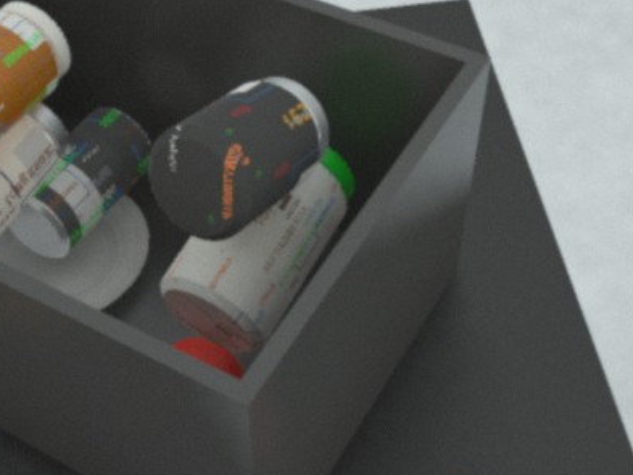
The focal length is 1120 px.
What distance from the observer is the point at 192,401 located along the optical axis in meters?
0.598

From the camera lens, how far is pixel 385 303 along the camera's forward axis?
2.427ft

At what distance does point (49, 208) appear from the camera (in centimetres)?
83.3

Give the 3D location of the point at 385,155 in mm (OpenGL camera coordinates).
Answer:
(50, 60, -833)

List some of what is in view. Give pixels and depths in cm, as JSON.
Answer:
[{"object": "jar", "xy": [258, 263], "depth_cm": 73.3}, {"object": "can", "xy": [84, 182], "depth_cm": 85.7}]

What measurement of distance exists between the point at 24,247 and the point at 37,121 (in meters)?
0.144

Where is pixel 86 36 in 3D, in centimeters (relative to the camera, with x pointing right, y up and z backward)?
(-19.0, 16.7, -91.5)

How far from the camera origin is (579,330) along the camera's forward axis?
866 mm

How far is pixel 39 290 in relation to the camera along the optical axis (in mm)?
614

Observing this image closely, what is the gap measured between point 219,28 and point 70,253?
0.743 ft

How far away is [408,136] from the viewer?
0.806 m

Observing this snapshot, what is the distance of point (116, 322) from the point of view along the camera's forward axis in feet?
1.969

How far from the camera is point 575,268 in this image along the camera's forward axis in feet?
6.000
